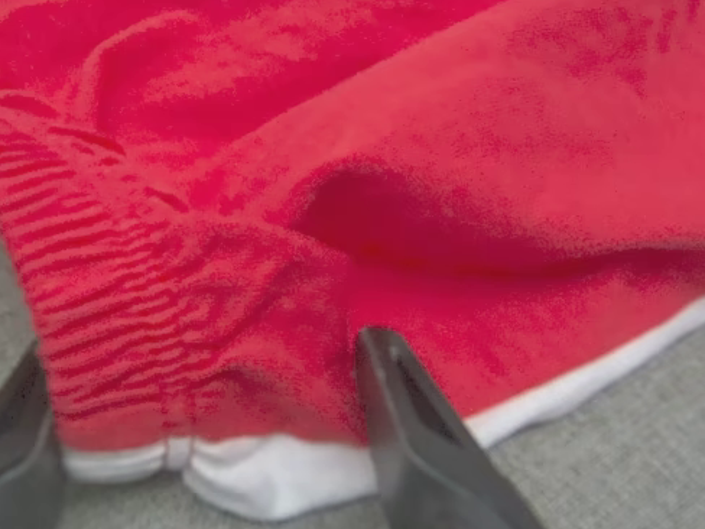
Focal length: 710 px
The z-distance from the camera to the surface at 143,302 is 8.5 centimeters.
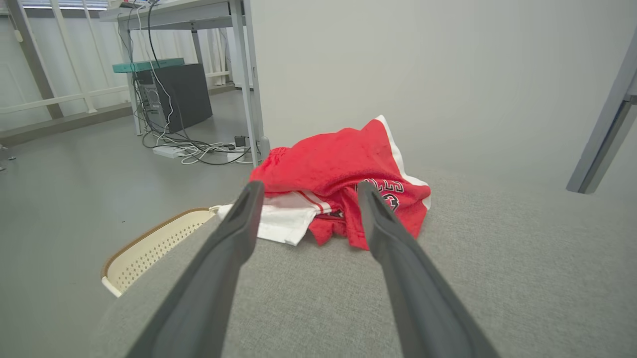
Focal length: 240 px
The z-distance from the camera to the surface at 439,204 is 33.6 centimeters.
